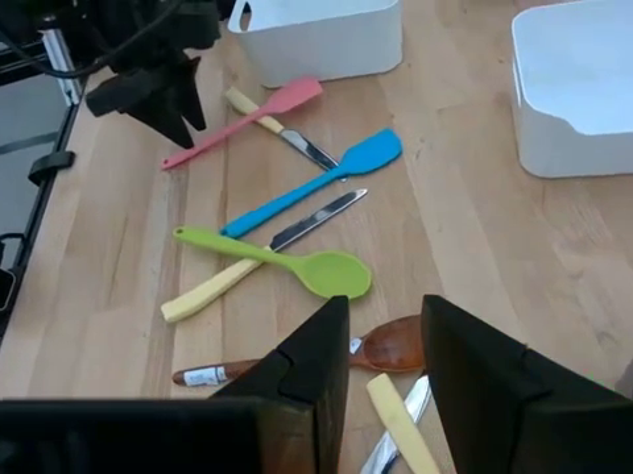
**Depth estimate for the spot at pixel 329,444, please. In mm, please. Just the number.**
70

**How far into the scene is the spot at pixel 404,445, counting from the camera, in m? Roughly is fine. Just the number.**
0.27

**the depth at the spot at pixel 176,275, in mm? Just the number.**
419

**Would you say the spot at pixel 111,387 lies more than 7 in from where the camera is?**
Yes

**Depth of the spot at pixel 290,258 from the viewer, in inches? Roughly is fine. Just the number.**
15

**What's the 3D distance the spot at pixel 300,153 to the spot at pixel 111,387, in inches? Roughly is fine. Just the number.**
11

